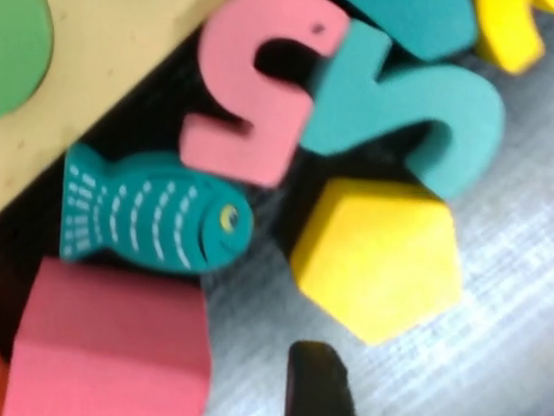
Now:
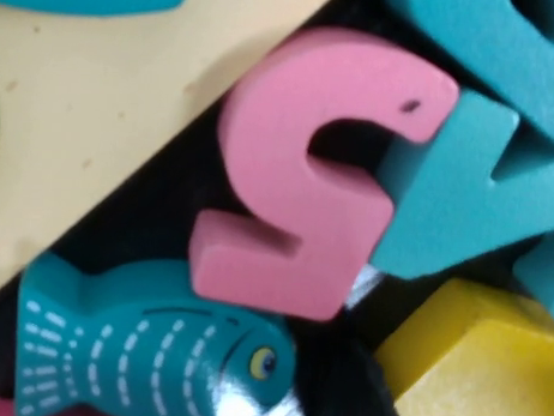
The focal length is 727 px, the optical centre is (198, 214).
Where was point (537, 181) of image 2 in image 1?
[406, 82]
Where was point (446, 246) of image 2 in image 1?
[349, 129]
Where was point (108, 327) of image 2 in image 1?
[123, 187]
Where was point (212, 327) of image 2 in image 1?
[194, 189]
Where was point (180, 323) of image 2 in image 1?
[172, 184]
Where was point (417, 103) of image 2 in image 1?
[322, 27]
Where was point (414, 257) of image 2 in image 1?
[328, 137]
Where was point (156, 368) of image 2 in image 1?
[156, 220]
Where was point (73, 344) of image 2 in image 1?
[100, 200]
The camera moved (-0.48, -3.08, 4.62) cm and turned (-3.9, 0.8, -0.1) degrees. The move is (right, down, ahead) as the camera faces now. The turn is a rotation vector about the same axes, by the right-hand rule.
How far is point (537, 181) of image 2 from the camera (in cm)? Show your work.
Match in image 1: (406, 82)
Lens distortion: small
Corrected for the turn = (406, 82) rotated by (3.9, -0.8, 0.1) degrees = (398, 31)
Parallax in y = 31 - 181 = -150 px
Pixels from centre = 31 - 214 = -183 px
Depth = (focal length * move down - pixels from centre * move ahead) / parallax = (727 * (-3.08) - (-183) * 4.62) / (-150) = (-2239.16 - (-845.46)) / (-150) = -1393.7 / (-150) = 9.3 cm
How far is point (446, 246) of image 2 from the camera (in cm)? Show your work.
Match in image 1: (349, 129)
Lens distortion: small
Corrected for the turn = (349, 129) rotated by (3.9, -0.8, 0.1) degrees = (340, 79)
Parallax in y = 79 - 246 = -167 px
Pixels from centre = 79 - 214 = -135 px
Depth = (focal length * move down - pixels from centre * move ahead) / parallax = (727 * (-3.08) - (-135) * 4.62) / (-167) = (-2239.16 - (-623.7)) / (-167) = -1615.46 / (-167) = 9.7 cm
